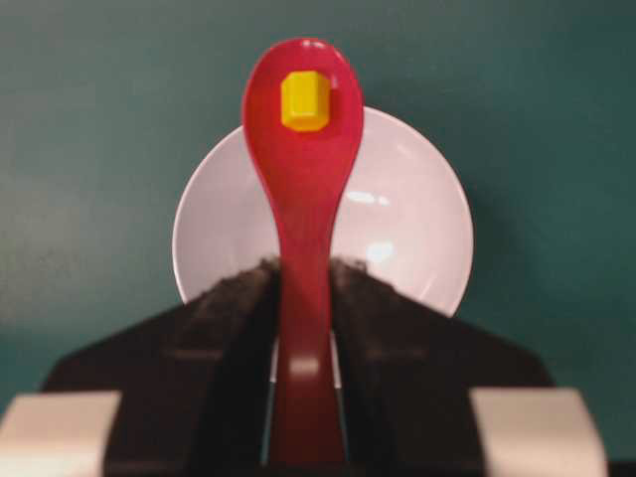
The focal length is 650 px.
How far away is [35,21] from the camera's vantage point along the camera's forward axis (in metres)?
0.455

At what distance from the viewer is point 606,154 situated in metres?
0.393

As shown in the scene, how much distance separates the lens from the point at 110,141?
1.394ft

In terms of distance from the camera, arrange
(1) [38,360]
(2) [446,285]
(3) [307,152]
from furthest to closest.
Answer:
(1) [38,360], (2) [446,285], (3) [307,152]

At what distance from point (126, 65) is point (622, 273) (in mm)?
343

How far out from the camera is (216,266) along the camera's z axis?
0.353 metres

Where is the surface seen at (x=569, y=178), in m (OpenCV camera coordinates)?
(0.155, -0.042, 0.391)

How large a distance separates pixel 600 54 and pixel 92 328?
1.184ft

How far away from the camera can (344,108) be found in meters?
0.166

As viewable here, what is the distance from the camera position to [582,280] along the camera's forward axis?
373mm

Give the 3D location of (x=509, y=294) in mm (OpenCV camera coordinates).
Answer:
(113, 27, 374)

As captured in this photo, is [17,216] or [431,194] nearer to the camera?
[431,194]

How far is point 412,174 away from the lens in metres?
0.356

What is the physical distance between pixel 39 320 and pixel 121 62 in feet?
0.594

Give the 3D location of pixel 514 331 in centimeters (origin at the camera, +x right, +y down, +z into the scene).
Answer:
(11.4, 4.8, 36.8)

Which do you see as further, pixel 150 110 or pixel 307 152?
pixel 150 110

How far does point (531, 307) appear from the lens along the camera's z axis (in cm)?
37.1

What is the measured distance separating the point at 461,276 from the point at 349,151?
0.553 ft

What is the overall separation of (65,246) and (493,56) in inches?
11.79

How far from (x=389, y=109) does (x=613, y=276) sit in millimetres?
168

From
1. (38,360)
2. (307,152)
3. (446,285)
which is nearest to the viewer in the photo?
(307,152)

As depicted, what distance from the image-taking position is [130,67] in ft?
1.440
